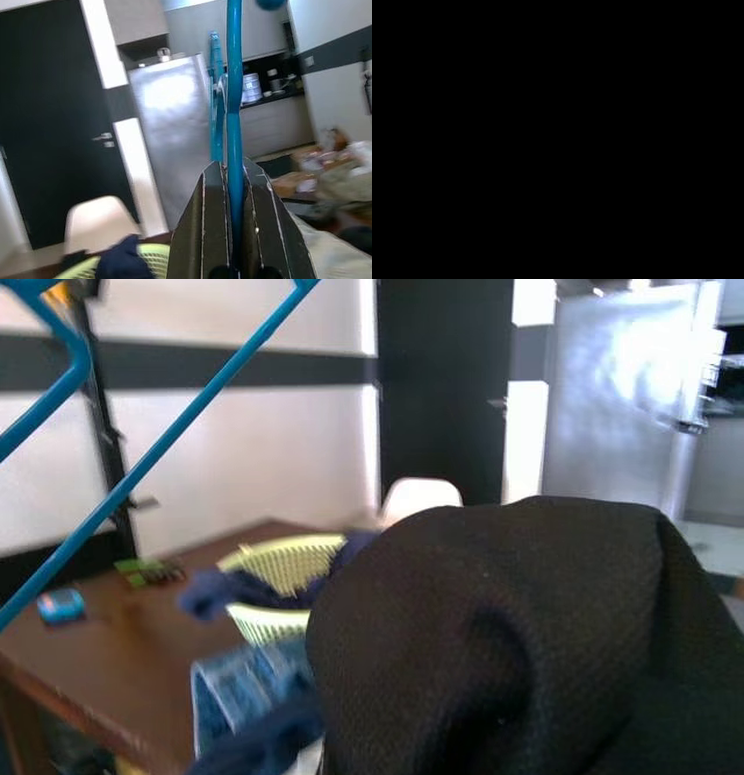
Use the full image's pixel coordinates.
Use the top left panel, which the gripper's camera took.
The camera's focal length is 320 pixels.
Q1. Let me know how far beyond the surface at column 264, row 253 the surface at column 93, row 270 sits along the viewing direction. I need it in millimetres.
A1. 614 mm

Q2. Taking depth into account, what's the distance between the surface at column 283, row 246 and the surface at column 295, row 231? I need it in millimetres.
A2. 7 mm

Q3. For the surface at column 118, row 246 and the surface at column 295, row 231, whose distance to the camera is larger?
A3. The surface at column 118, row 246

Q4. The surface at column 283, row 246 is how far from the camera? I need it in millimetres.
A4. 69 mm

